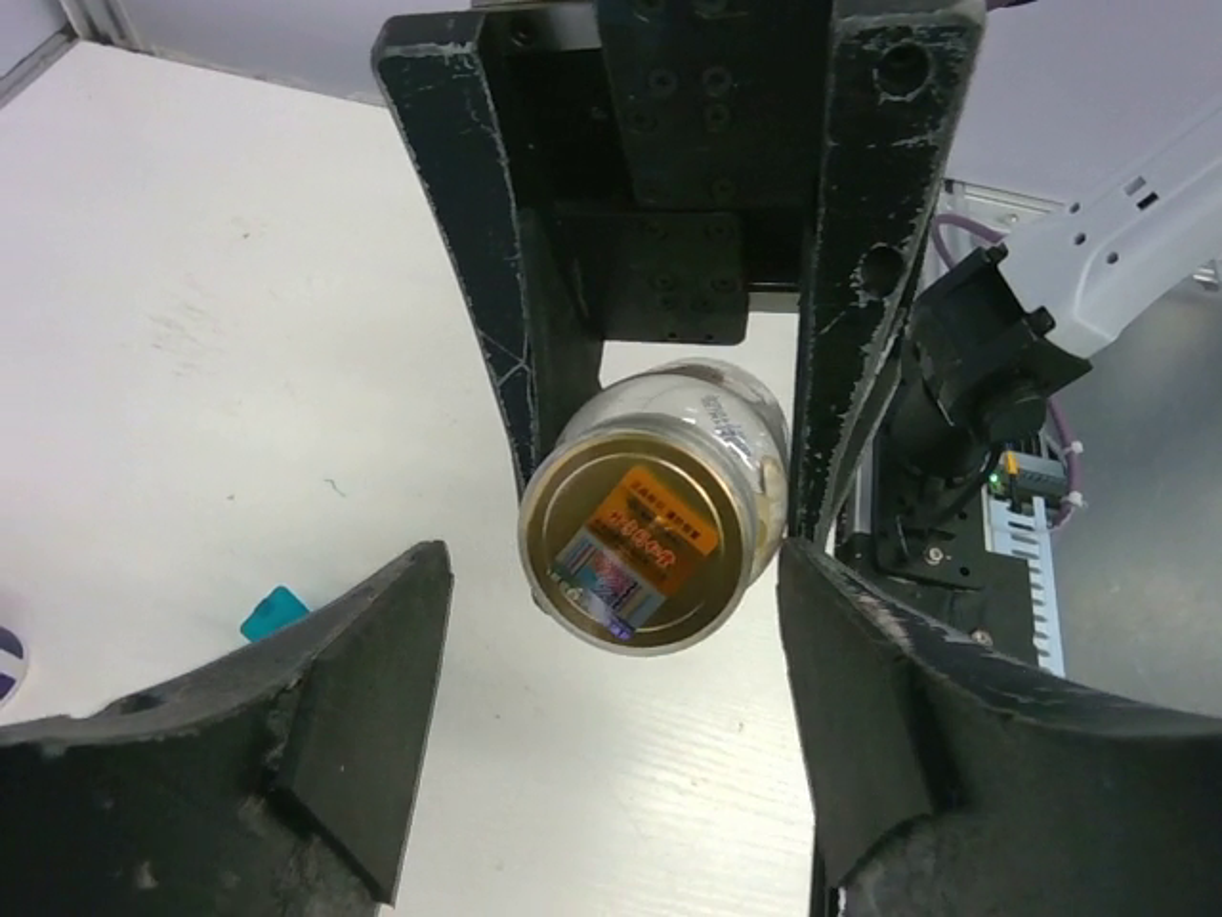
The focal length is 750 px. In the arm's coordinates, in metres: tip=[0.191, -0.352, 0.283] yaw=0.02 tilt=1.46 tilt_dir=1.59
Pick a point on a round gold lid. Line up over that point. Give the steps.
Round gold lid: at (634, 530)
Where the gripper would land: (610, 553)
Gap right in the picture ≈ 0.003 m
Gap up in the picture ≈ -0.009 m, ignoring height (the point only appears above the landing spot because of the viewpoint)
Picture right, in the arm's axes = (cos(yaw), sin(yaw)) = (cos(0.02), sin(0.02)) = (1.000, 0.020)
Picture up, in the arm's axes = (-sin(yaw), cos(yaw)) = (-0.020, 1.000)
Move = gap right × picture right + gap up × picture up = 0.003 × (1.000, 0.020) + (-0.009) × (-0.020, 1.000) = (0.003, -0.009) m
Goal = tip + move = (0.191, -0.352) + (0.003, -0.009) = (0.194, -0.361) m
Length of the move = √(0.003² + (-0.009)²) = 0.009 m
Lined up already (within 0.02 m)? 0.009 < 0.02, so yes
